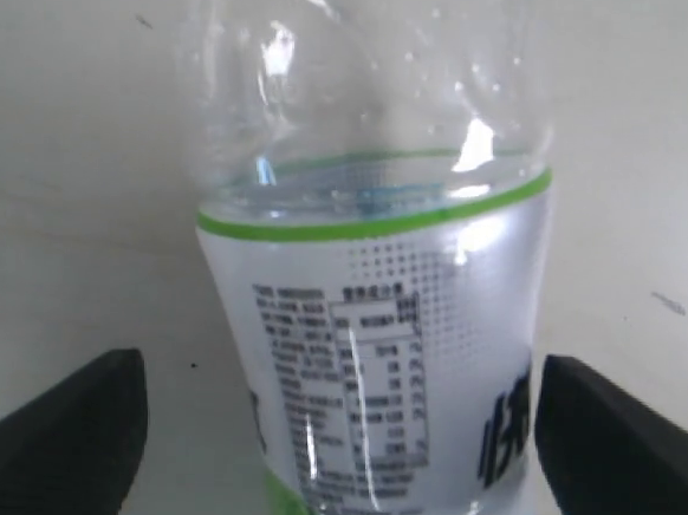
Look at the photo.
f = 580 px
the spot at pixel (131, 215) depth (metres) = 0.15
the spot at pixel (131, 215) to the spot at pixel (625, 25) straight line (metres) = 0.14
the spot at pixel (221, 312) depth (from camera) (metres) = 0.16
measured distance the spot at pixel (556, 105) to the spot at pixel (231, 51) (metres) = 0.09
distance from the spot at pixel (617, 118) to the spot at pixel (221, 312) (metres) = 0.12
